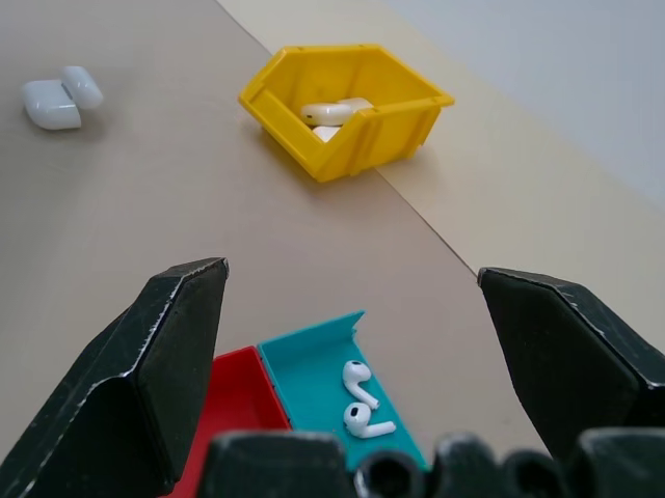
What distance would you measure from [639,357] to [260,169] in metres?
0.335

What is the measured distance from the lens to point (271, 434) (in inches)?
1.91

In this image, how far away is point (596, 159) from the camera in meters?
0.580

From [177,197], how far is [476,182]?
0.321 meters

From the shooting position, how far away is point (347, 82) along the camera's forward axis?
1.490ft

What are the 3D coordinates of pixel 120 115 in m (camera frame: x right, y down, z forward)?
(-0.185, -0.118, 0.363)

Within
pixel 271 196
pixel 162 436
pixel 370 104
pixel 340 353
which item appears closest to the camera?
pixel 162 436

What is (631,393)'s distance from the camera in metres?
0.057

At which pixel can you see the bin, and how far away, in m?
(390, 114), 0.355 m

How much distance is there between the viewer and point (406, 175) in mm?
427

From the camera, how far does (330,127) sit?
1.316ft

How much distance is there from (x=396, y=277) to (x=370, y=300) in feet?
0.121

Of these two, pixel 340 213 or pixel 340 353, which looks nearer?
pixel 340 353

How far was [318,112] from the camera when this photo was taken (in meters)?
0.404

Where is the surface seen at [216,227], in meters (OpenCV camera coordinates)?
(-0.082, -0.015, 0.304)

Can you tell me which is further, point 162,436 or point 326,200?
point 326,200

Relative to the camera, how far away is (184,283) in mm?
74
